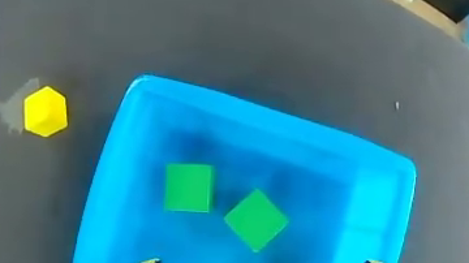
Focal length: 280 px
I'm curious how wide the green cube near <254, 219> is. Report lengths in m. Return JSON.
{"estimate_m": 0.028}
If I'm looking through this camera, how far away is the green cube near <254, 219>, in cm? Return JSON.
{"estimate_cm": 16.3}
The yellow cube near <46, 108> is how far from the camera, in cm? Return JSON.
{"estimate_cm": 16.2}
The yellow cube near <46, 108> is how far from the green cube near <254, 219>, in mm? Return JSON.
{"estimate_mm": 190}
